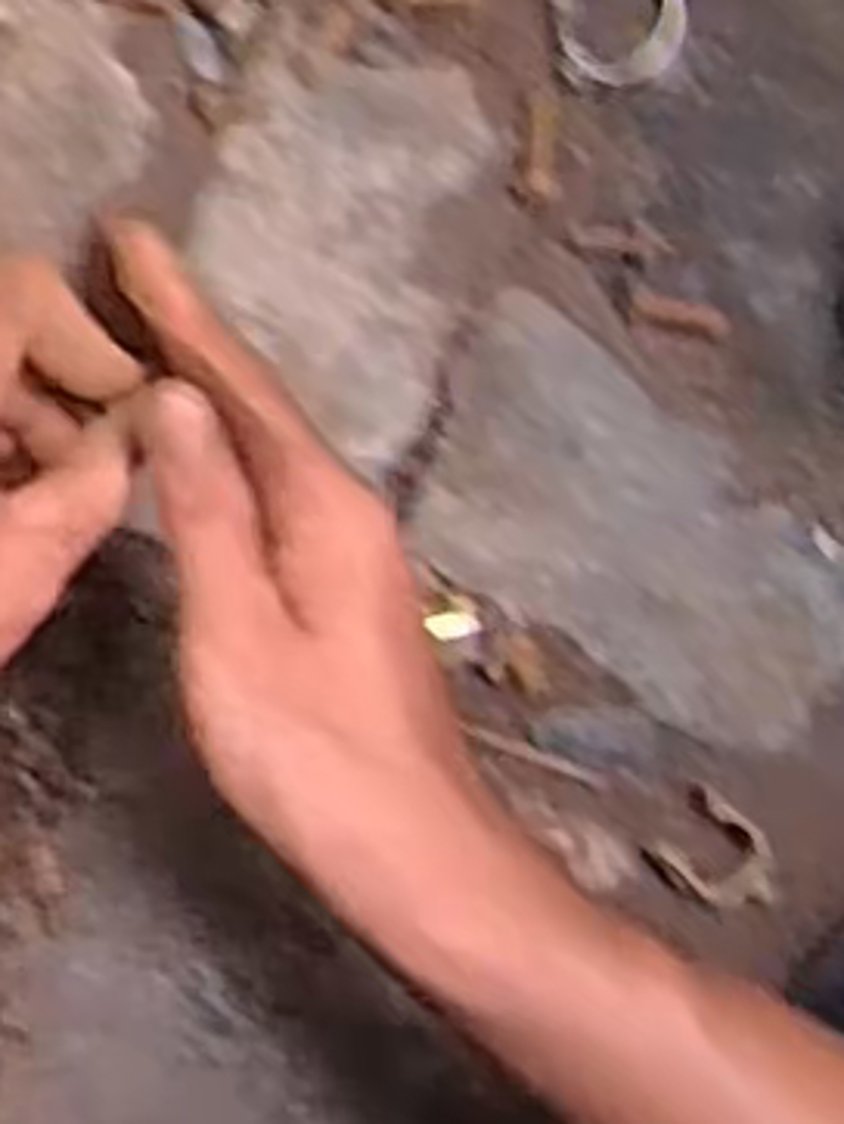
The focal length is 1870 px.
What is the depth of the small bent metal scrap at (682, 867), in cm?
57.7
